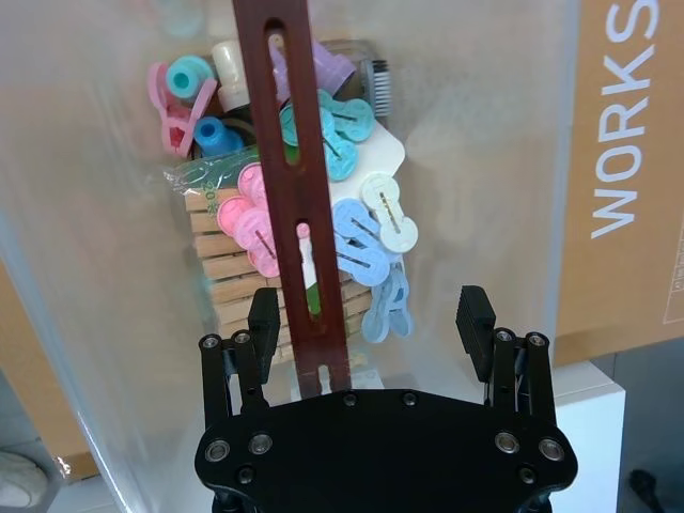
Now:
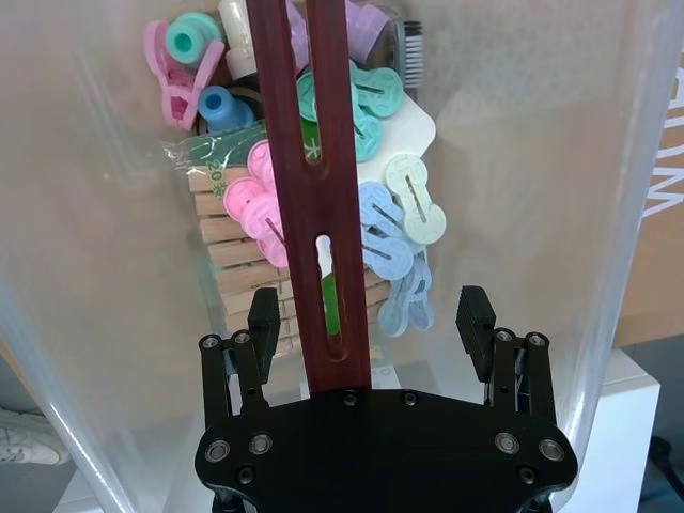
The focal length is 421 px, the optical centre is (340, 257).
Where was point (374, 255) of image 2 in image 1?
[354, 264]
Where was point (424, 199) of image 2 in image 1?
[397, 212]
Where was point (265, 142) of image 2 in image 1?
[253, 164]
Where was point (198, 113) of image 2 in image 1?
[194, 141]
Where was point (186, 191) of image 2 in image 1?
[182, 211]
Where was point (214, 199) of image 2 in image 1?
[208, 217]
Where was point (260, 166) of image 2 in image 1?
[249, 186]
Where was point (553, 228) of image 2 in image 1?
[517, 239]
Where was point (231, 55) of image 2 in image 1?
[222, 90]
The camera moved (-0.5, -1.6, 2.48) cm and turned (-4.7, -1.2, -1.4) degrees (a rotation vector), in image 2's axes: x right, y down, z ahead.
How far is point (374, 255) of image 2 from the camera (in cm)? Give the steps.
Same point in image 1: (354, 264)
Lens distortion: small
Corrected for the turn = (354, 264) rotated by (4.7, 1.2, 1.4) degrees = (363, 230)
Parallax in y = 230 − 255 = -25 px
Pixels from centre = 230 − 257 = -27 px
Depth = (focal length × move down − pixels from centre × move ahead) / parallax = (421 × (-1.6) − (-27) × 2.48) / (-25) = (-673.6 − (-66.96)) / (-25) = -606.64 / (-25) = 24.3 cm
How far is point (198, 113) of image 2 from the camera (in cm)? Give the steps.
Same point in image 1: (194, 141)
Lens distortion: small
Corrected for the turn = (194, 141) rotated by (4.7, 1.2, 1.4) degrees = (203, 100)
Parallax in y = 100 − 113 = -13 px
Pixels from centre = 100 − 257 = -157 px
Depth = (focal length × move down − pixels from centre × move ahead) / parallax = (421 × (-1.6) − (-157) × 2.48) / (-13) = (-673.6 − (-389.36)) / (-13) = -284.24 / (-13) = 21.9 cm
